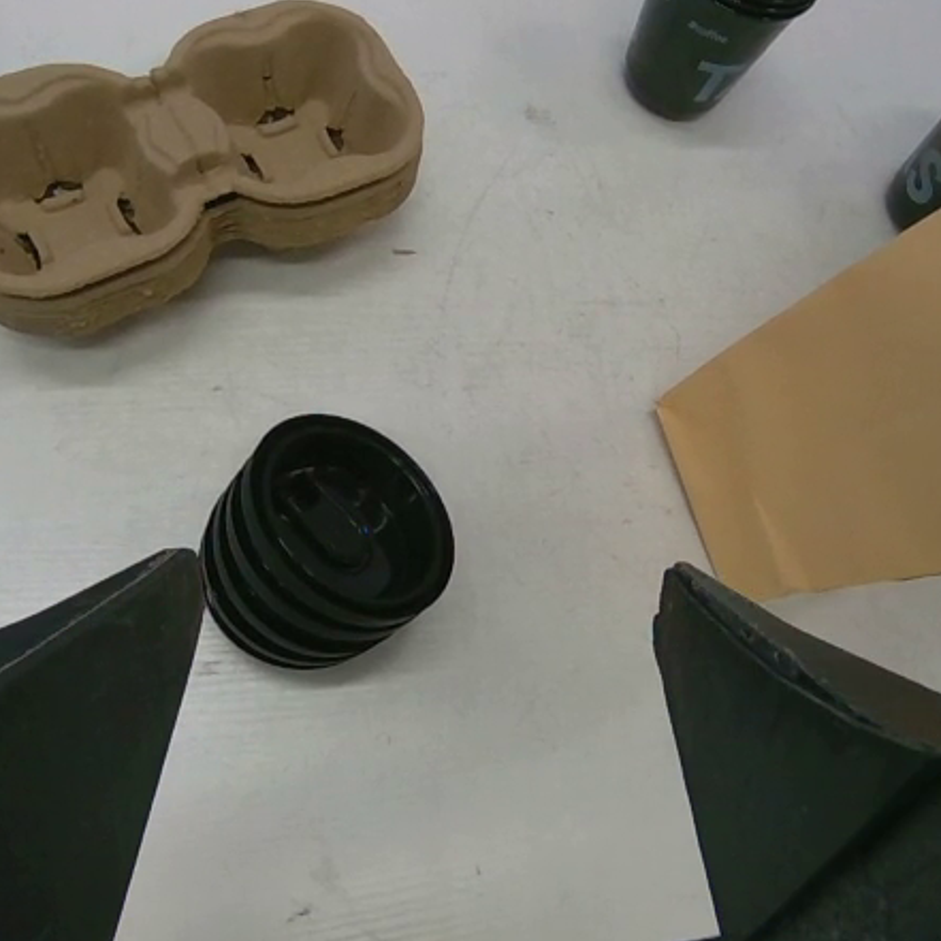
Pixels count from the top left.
Prompt: How far should I advance the hand so its fingertips are level with the paper bag at [931, 417]? Tell me briefly.
Response: 12.2 cm.

Prompt: How far left or right of the fingertips is the paper bag at [931, 417]? Tell me briefly.
Response: About 16.9 cm to the right, I think.

